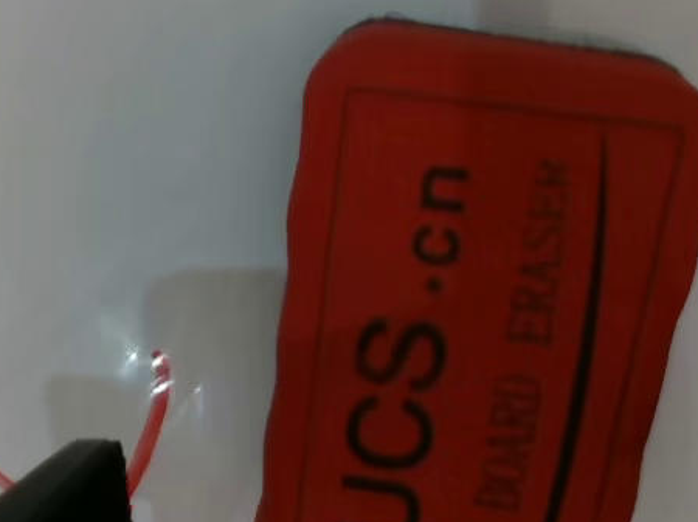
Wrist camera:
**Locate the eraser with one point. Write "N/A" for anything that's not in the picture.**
(484,310)

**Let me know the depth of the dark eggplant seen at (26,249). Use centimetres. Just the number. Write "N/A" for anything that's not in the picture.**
N/A

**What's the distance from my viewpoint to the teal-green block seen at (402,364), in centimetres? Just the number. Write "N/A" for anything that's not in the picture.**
N/A

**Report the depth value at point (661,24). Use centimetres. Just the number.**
13

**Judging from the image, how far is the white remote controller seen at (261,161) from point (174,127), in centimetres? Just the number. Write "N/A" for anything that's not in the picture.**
N/A

